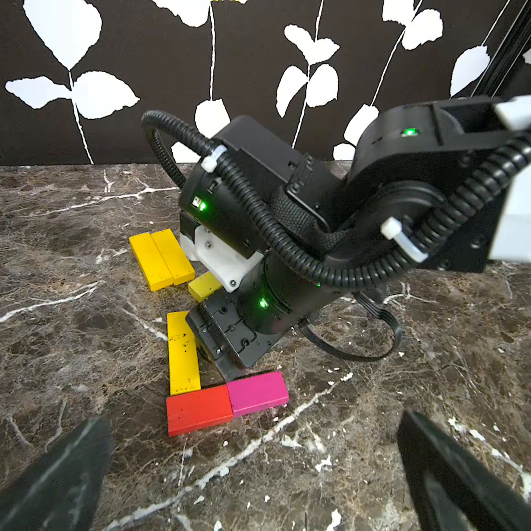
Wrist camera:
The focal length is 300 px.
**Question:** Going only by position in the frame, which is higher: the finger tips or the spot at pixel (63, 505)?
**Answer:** The finger tips are higher in the frame.

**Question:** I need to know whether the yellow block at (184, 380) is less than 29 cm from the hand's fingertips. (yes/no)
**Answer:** yes

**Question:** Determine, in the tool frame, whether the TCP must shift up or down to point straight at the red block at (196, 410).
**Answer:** In the tool frame, pointing straight at the red block at (196, 410) requires the gripper to move down.

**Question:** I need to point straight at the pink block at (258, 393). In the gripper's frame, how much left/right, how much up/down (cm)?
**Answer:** Aligning the claw with the pink block at (258, 393) in the gripper's frame takes 0.9 cm right and 16.1 cm down.

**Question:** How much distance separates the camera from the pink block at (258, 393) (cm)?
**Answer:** 29.9 cm.

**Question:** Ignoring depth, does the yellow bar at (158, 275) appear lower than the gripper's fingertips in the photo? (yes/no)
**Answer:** No.

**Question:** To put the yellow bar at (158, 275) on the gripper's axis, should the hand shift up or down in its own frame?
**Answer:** For pointing at the yellow bar at (158, 275), the required vertical shift in gripper coordinates is down.

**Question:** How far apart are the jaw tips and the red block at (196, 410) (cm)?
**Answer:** Something like 20.9 cm.

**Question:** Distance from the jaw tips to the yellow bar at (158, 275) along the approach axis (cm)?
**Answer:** 27.0 cm forward.

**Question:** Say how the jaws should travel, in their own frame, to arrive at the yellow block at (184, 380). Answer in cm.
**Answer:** It's 6.5 cm left, 14.9 cm down and 15.1 cm forward in the gripper's frame.

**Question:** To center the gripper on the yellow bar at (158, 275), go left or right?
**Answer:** Left, no doubt.

